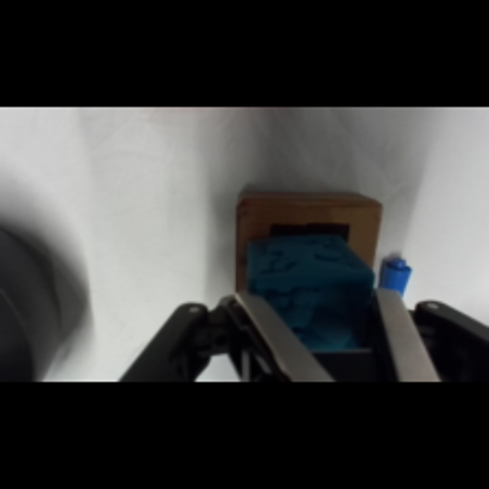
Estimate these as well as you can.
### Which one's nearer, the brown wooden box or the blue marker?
the brown wooden box

